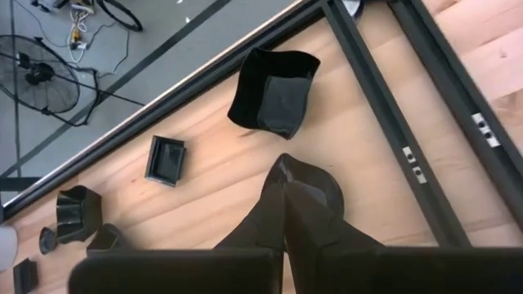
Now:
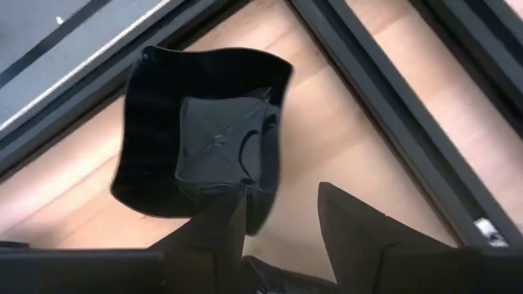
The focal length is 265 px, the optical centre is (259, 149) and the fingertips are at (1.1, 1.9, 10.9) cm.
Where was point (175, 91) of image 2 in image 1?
[265, 71]
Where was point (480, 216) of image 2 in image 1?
[406, 146]
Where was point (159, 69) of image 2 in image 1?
[258, 60]
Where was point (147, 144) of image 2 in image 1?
[246, 97]
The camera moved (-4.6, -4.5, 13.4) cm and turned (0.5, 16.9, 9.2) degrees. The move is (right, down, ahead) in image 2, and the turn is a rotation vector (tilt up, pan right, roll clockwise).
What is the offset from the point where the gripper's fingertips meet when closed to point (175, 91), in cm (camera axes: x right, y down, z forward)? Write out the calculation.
Match in image 1: (265, 71)
Lens distortion: small, but there's too little parallax to triangulate reliably
Depth by eye: about 15.8 cm
Right of the camera = (x - centre x) * depth / focal length = (175 - 259) * 15.8 / 265 = -5.0 cm
Down from the camera = (y - centre y) * depth / focal length = (91 - 149) * 15.8 / 265 = -3.5 cm
From the fingertips = (right, down, depth) - fingertips = (-5.0, -3.5, 15.8) - (1.1, 1.9, 10.9) = (-6.1, -5.4, 4.9) cm
Is that point where the fingertips would close? no
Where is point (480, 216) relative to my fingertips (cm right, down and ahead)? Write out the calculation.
Match in image 1: (406, 146)
Lens distortion: small
With the camera's turn undone = (406, 146) rotated by (-0.5, -16.9, -9.2) degrees = (314, 133)
Parallax in x = 314 - 480 = -166 px
Pixels from centre = 314 - 259 = 55 px
Depth = (focal length * move right - pixels from centre * move ahead) / parallax = (265 * (-4.6) - 55 * 13.4) / (-166) = (-1219 - 737) / (-166) = -1956 / (-166) = 11.8 cm
Right of the camera: about 10.0 cm
Down from the camera: about 3.0 cm
From the fingertips = (right, down, depth) - fingertips = (10.0, 3.0, 11.8) - (1.1, 1.9, 10.9) = (8.9, 1.1, 0.9) cm
Is that point where the fingertips would close? no
